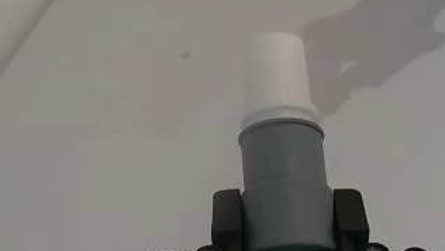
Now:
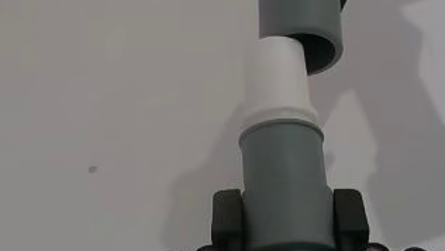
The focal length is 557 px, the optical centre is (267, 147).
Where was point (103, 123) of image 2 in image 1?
[201, 16]
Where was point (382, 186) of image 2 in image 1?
[443, 88]
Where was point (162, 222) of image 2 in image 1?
[241, 97]
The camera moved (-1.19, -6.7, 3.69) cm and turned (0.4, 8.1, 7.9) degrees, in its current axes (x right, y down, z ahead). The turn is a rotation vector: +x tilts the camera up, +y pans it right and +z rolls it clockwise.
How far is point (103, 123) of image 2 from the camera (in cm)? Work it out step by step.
Match in image 1: (201, 16)
Lens distortion: small
Corrected for the turn = (201, 16) rotated by (-0.4, -8.1, -7.9) degrees = (102, 32)
Parallax in y = 32 - 123 = -91 px
Pixels from centre = 32 - 147 = -115 px
Depth = (focal length · move down - pixels from centre · move ahead) / parallax = (557 · (-6.7) - (-115) · 3.69) / (-91) = (-3731.9 - (-424.35)) / (-91) = -3307.55 / (-91) = 36.3 cm
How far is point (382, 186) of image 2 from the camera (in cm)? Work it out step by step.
Match in image 1: (443, 88)
Lens distortion: small
Corrected for the turn = (443, 88) rotated by (-0.4, -8.1, -7.9) degrees = (351, 76)
Parallax in y = 76 - 186 = -110 px
Pixels from centre = 76 - 147 = -71 px
Depth = (focal length · move down - pixels from centre · move ahead) / parallax = (557 · (-6.7) - (-71) · 3.69) / (-110) = (-3731.9 - (-261.99)) / (-110) = -3469.91 / (-110) = 31.5 cm
